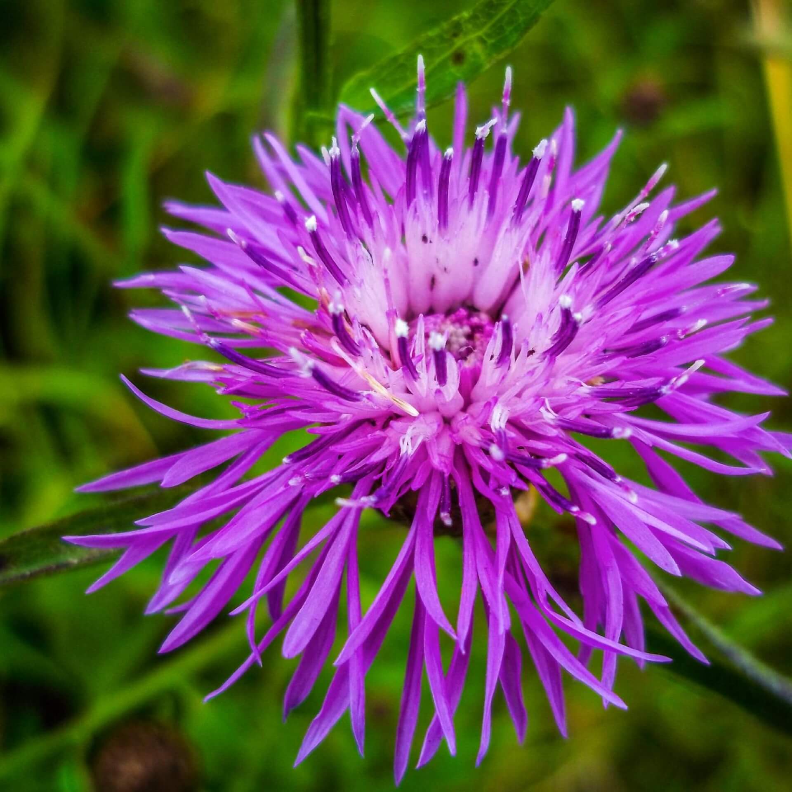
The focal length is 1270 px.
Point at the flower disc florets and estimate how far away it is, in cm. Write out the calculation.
Location: (447, 408)
Edge pixels: (76, 541), (763, 302)
Size in the image = √((763 − 76)² + (541 − 302)²) = 727 px
True size ≈ 4.6 cm
Distance = focal length × true size / size in the image = 1270 × 4.6 / 727 = 8.0 cm
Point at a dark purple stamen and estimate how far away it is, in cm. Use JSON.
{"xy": [340, 192], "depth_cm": 8.1}
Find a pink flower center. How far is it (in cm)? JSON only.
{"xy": [461, 333], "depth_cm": 8.5}
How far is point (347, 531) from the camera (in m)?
0.08
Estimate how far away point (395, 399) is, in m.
0.08
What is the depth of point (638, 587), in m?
0.08
